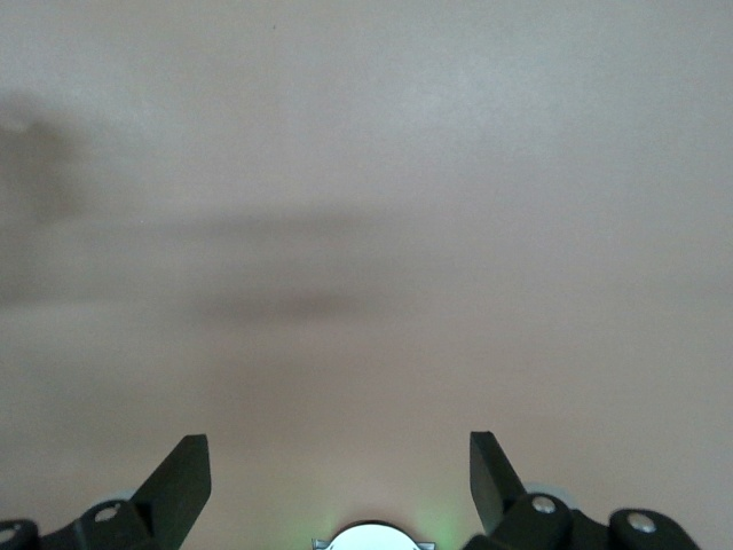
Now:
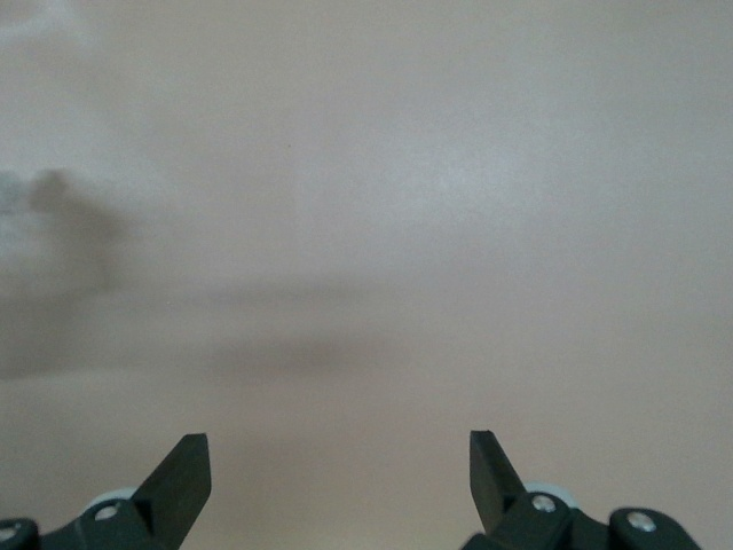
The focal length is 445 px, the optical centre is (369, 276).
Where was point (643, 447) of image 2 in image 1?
[670, 384]
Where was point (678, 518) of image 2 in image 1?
[698, 456]
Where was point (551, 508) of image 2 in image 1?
on the gripper
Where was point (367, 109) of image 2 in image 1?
out of view
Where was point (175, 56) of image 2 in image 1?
out of view
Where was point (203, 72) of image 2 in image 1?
out of view
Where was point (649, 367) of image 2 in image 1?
[689, 298]
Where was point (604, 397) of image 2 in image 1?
[633, 330]
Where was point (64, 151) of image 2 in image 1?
out of view
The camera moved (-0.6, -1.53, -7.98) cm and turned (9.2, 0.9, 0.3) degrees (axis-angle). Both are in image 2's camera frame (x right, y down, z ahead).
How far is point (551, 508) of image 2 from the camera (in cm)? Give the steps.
In image 1: it moves with the camera, so can't triangulate
Estimated depth ≈ 10.1 cm
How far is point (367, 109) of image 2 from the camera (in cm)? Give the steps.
In image 1: out of view, so can't triangulate
Estimated depth ≈ 58.6 cm
